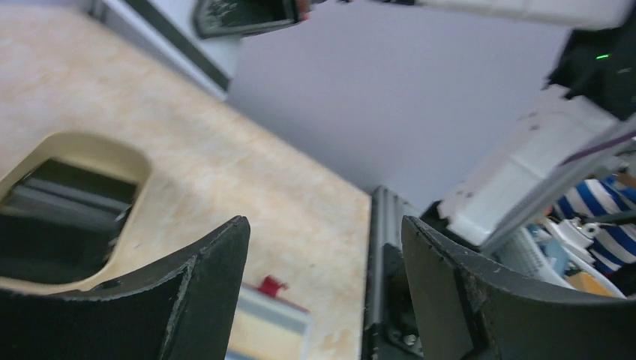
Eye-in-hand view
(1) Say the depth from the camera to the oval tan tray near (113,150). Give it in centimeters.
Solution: 36 centimetres.
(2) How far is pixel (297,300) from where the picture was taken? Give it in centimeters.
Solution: 39 centimetres.
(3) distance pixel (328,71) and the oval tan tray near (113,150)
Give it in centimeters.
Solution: 44 centimetres.
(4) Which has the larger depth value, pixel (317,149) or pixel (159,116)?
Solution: Pixel (317,149).
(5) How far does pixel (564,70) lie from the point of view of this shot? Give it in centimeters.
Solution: 35 centimetres.
